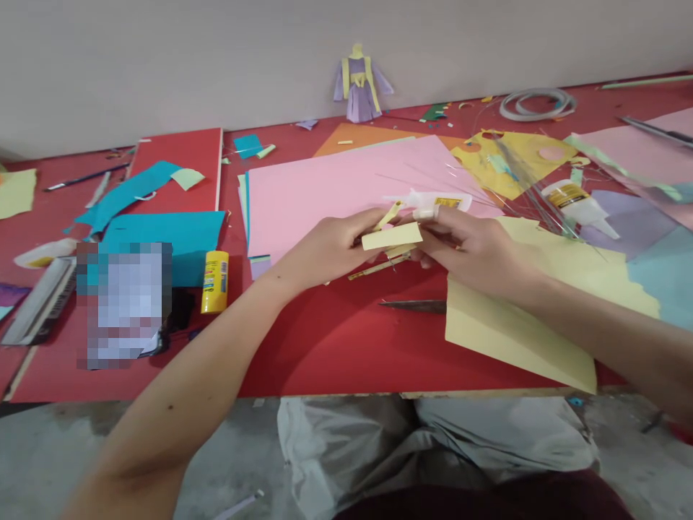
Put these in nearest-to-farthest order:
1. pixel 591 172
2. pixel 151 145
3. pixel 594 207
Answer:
1. pixel 594 207
2. pixel 591 172
3. pixel 151 145

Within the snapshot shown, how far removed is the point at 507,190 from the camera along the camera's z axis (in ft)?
0.963

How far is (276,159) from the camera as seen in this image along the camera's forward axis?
1.214ft

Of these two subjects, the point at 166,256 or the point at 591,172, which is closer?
the point at 166,256

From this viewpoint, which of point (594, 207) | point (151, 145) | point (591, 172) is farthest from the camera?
point (151, 145)

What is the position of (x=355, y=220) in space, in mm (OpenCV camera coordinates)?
(8, -45, 193)

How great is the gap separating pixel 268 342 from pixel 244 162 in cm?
37.2

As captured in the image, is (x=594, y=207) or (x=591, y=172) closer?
(x=594, y=207)

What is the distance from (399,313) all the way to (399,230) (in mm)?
120

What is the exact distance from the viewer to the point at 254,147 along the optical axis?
389mm

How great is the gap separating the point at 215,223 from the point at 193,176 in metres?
0.129

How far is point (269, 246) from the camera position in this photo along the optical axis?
0.291 meters

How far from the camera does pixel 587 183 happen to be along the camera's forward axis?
28.4 cm

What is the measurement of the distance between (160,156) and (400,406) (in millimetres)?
680

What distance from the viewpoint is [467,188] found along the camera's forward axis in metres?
0.299

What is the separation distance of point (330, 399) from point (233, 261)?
11.82 inches

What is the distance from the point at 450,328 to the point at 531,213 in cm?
21.9

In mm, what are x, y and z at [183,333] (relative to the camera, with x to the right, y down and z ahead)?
(-180, 107, 252)

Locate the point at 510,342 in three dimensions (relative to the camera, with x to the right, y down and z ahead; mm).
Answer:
(141, 95, 196)

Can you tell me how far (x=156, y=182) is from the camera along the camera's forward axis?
35.7 cm

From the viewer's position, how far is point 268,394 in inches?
8.98

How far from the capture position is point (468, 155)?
32.7 centimetres
